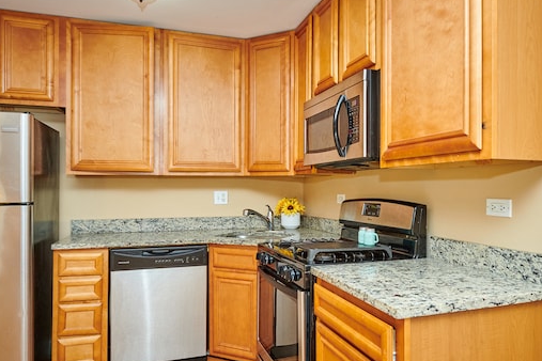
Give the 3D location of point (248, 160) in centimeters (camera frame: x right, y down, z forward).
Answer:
(-17, -14, 268)

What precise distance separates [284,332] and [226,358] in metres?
0.83

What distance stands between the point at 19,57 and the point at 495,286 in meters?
2.76

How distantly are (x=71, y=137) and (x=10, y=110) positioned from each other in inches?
21.6

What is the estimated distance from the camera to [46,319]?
2.21 metres

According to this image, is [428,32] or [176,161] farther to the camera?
[176,161]

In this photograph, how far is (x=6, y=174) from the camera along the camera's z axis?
74.3 inches

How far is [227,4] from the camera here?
2.18m

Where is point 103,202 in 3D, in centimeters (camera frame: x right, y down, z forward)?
(-126, 16, 272)

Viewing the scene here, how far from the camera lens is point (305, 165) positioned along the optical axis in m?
2.27

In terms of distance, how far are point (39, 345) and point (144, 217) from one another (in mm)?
1049

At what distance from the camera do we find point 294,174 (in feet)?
8.38

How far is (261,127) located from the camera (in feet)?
8.66

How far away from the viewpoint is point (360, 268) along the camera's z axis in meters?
1.52

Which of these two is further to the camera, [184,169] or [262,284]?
[184,169]

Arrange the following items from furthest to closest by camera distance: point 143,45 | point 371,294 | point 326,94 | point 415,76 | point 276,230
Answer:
point 276,230 → point 143,45 → point 326,94 → point 415,76 → point 371,294

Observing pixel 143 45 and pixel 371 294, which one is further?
pixel 143 45

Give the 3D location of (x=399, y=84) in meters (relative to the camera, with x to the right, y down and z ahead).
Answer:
(0.51, -0.38, 1.50)

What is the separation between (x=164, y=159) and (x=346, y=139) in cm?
133

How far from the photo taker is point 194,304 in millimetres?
2370

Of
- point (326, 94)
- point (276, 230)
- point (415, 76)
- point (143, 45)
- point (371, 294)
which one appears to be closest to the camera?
point (371, 294)

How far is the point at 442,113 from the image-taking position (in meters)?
1.30

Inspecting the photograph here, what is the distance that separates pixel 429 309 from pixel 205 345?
5.78ft
